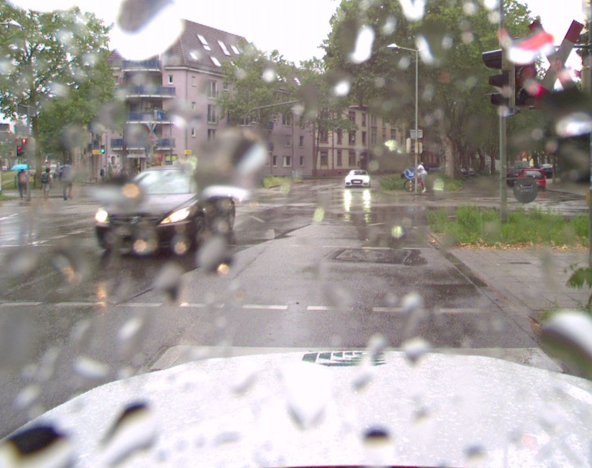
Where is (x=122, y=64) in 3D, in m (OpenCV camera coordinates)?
(-18.07, -17.62, 52.29)

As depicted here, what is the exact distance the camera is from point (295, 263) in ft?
25.2

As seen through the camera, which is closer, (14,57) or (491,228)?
(491,228)

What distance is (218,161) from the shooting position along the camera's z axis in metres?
57.8

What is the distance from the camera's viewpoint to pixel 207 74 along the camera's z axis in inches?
2170

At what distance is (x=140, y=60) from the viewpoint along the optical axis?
52.1 m

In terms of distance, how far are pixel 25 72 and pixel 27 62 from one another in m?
3.42

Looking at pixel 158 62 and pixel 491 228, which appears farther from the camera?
pixel 158 62

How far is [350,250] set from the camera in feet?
28.9

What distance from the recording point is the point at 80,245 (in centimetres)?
1010

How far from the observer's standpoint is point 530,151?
6791 mm

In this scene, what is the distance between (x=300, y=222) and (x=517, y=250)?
5.53m

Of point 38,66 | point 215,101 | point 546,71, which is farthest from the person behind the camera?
point 215,101

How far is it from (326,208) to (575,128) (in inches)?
1260

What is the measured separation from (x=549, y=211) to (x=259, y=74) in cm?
4403

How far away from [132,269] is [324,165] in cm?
6701

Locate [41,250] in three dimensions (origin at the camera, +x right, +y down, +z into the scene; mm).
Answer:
(-4602, 229, 9691)

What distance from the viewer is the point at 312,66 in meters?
63.6

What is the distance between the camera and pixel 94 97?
123 ft

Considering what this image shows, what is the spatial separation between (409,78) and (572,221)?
93.8 ft

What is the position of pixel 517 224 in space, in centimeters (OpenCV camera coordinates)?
(478, -20, 1051)

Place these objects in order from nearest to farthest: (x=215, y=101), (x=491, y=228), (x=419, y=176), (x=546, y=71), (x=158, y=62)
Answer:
(x=546, y=71)
(x=491, y=228)
(x=419, y=176)
(x=158, y=62)
(x=215, y=101)

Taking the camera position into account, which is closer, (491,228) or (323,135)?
(491,228)
